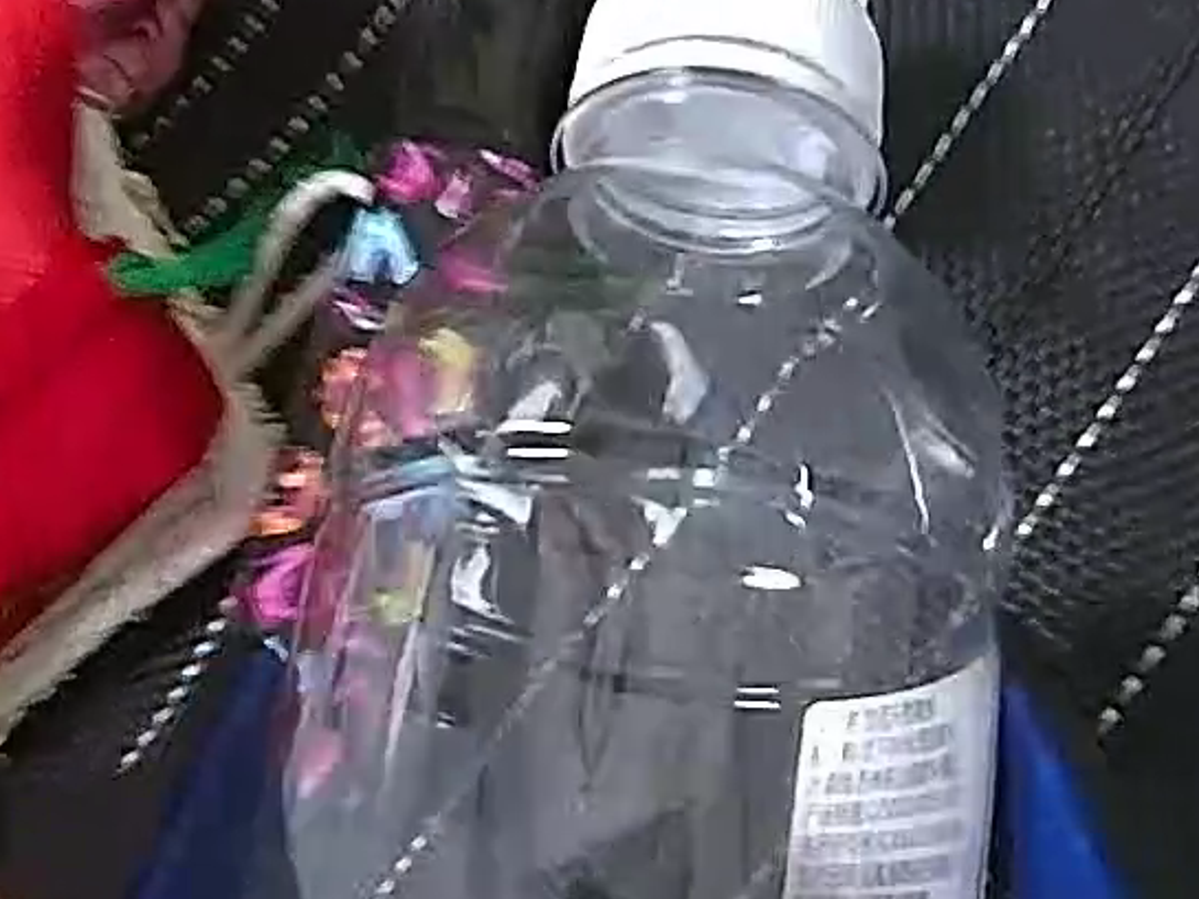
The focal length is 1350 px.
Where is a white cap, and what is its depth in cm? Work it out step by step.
Location: (718, 5)
Edge pixels: (591, 14), (880, 58)
Apparent size = sqrt((880 - 591)^2 + (58 - 14)^2) = 292 px
Physical size ≈ 3.0 cm
Distance = focal length * physical size / apparent size = 1350 * 3.0 / 292 = 13.9 cm
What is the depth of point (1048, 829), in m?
0.096
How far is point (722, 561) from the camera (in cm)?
9.8
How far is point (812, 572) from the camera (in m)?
0.099
